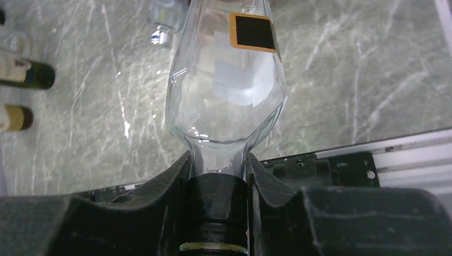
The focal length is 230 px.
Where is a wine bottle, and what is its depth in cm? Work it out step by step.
Location: (24, 73)
Opposite edges: (23, 87), (28, 59)
Apparent size = sqrt((28 - 23)**2 + (87 - 59)**2) = 28 px
True size ~ 6.8 cm
Depth = focal length * true size / apparent size = 230 * 6.8 / 28 = 55.9 cm
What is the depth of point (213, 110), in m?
0.132
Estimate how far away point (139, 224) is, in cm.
5.6
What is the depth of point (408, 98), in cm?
34.1
